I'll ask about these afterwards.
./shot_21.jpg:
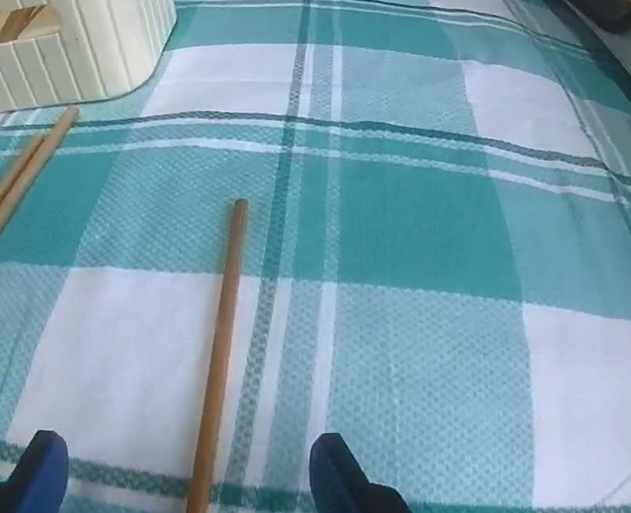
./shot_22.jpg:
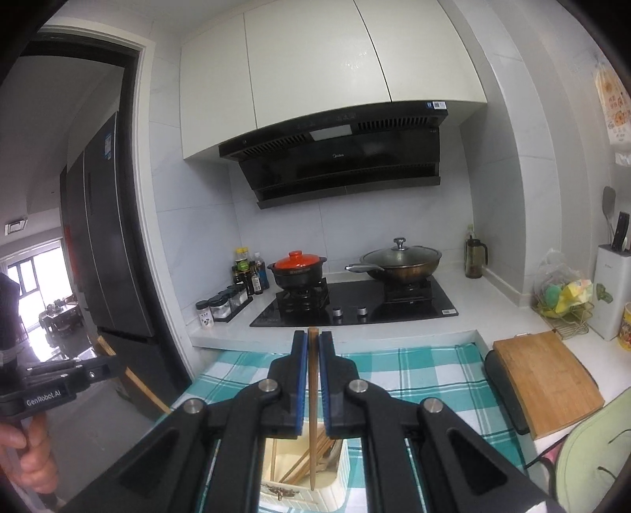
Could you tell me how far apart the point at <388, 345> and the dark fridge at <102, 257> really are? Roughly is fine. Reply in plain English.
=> It comes to 1287 mm.
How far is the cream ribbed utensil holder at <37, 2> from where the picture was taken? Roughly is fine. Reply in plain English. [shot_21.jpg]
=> 187 mm from the camera.
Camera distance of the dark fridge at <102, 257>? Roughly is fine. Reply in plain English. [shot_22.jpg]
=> Roughly 854 mm from the viewpoint.
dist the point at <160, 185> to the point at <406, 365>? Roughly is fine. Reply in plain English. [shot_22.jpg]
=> They're about 1038 mm apart.
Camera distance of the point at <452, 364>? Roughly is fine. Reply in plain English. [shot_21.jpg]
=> Close to 158 mm.
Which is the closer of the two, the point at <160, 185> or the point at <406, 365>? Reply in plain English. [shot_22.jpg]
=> The point at <406, 365>, by the look of it.
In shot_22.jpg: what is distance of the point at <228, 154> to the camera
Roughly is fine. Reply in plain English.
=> The camera is 836 mm from the point at <228, 154>.
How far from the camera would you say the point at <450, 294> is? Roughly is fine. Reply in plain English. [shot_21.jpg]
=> 175 mm from the camera.
